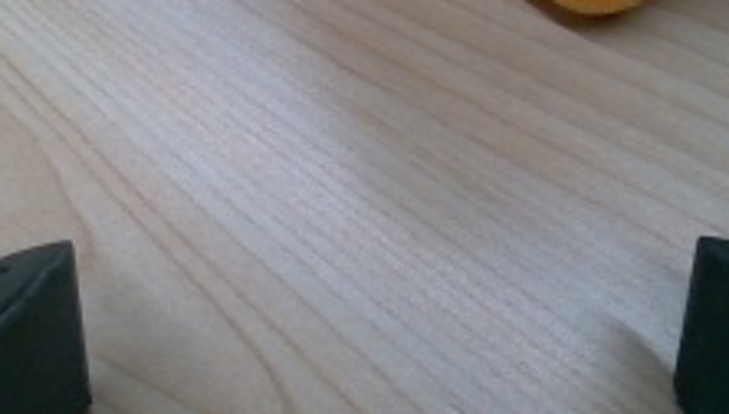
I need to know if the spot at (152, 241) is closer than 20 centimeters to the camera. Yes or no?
yes

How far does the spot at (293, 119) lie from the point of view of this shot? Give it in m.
0.124 meters.

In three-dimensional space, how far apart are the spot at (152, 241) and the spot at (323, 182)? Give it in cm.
Straight line: 2.9 centimeters.

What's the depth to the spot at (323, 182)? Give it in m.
It's about 0.118 meters away.

